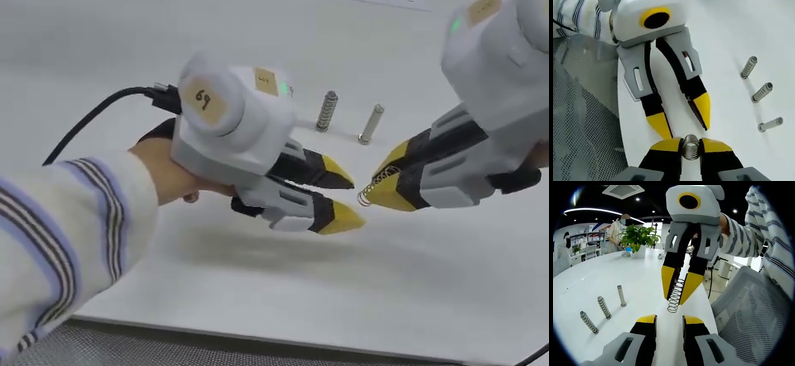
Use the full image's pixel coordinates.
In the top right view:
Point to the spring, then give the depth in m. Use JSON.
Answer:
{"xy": [690, 148], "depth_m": 0.117}

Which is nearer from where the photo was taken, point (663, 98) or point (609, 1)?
point (609, 1)

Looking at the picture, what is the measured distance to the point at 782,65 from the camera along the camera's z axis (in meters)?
0.224

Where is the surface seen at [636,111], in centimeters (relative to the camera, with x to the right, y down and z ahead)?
(-6.9, 4.0, 23.0)

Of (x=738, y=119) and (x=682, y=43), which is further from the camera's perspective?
(x=738, y=119)

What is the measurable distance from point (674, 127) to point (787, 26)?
1.637 feet

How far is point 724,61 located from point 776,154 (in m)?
0.219

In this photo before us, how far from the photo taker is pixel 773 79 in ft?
0.705

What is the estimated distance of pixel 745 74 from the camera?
8.34 inches

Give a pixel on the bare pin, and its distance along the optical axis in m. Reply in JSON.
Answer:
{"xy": [769, 125], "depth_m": 0.151}

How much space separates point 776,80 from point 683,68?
0.220m

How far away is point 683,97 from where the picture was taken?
9.00 inches

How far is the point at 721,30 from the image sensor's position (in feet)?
0.953

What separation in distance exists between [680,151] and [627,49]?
117mm

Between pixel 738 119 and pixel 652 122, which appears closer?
pixel 652 122

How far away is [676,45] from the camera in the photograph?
5.58 inches

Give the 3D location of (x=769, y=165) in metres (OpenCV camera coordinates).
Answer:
(0.162, 0.138, 0.149)

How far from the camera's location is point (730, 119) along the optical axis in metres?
0.200

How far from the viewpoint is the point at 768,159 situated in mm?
155
